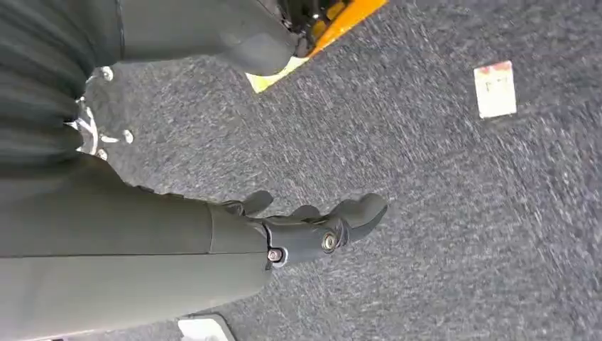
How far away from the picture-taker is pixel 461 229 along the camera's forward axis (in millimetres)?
512

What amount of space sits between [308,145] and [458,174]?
0.884ft

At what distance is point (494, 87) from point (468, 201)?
0.590ft

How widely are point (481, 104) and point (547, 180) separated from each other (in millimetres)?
145

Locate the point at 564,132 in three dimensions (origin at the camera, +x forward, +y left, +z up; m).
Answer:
(0.428, -0.370, 0.057)

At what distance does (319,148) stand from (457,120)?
0.24 meters

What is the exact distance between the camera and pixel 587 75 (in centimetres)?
41.0

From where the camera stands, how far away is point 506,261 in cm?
49.7

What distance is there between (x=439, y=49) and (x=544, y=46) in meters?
0.13

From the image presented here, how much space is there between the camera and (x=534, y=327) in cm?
50.3

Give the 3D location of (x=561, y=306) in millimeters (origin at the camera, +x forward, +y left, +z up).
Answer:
(482, -411, -212)

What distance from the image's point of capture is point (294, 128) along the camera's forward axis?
0.61 metres

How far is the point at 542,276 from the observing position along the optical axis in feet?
1.58

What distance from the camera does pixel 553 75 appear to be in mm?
423

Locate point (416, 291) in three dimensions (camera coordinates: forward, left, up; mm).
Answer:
(572, -215, -223)

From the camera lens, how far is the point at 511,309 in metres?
0.52

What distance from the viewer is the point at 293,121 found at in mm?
607

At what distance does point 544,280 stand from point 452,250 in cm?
13.9
